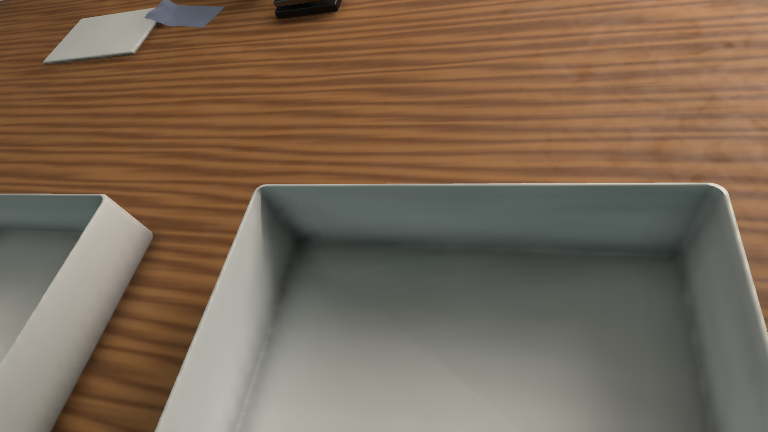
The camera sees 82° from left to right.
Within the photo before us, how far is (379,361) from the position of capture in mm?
474

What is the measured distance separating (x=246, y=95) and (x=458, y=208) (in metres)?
0.526

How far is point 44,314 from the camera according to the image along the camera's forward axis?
1.683ft

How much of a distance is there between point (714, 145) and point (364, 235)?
16.92 inches

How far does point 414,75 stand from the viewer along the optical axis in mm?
732

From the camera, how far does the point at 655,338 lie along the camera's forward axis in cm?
42.2

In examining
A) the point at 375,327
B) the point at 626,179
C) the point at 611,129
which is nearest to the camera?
the point at 375,327

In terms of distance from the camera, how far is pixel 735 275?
0.340 metres

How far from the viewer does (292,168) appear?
67.8cm

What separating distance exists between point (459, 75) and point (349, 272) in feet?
1.215

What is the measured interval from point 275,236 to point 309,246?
58 mm

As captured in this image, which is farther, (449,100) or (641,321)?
(449,100)

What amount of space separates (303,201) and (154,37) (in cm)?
79.3

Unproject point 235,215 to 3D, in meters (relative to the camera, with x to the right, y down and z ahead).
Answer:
(-0.217, -0.001, 0.652)

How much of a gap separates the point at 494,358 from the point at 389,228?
183mm

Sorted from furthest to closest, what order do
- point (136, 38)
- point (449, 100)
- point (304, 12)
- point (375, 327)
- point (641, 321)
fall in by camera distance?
point (136, 38)
point (304, 12)
point (449, 100)
point (375, 327)
point (641, 321)

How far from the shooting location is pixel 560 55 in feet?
2.217

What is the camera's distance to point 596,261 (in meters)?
0.478

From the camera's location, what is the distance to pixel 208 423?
427 millimetres

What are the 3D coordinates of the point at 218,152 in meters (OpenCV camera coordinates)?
(-0.276, -0.106, 0.743)

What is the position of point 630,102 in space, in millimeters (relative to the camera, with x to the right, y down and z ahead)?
(328, -151, 593)

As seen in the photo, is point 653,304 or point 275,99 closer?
point 653,304

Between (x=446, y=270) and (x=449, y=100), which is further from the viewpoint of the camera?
(x=449, y=100)
